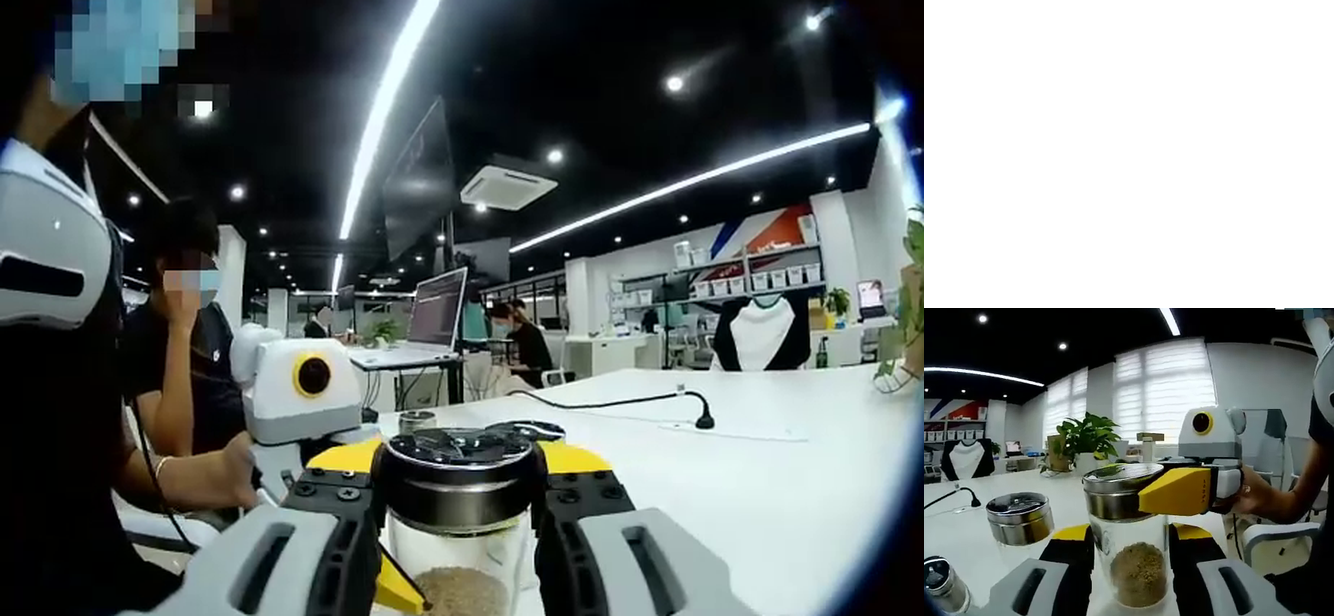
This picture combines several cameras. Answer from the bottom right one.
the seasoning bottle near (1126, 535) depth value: 8.2 cm.
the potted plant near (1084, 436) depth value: 83.1 cm.
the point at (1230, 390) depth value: 169.3 cm.
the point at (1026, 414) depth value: 422.8 cm.
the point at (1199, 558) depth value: 6.5 cm.
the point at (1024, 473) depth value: 93.0 cm.
